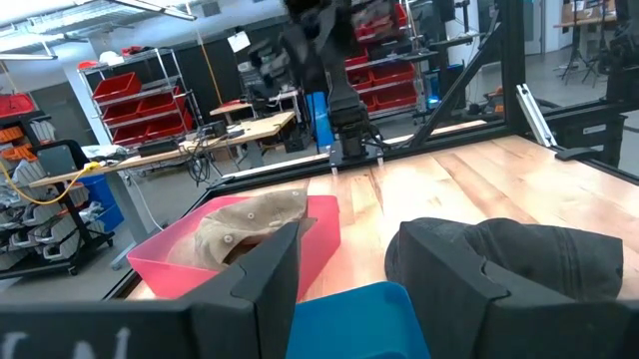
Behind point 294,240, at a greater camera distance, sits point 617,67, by 1.9 ft.
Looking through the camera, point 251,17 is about 14.0 ft away.
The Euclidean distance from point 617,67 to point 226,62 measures 13.8 ft.
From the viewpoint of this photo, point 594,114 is 2.3 ft away.
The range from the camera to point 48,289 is 7.9 ft.
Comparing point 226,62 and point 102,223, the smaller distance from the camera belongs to point 102,223.
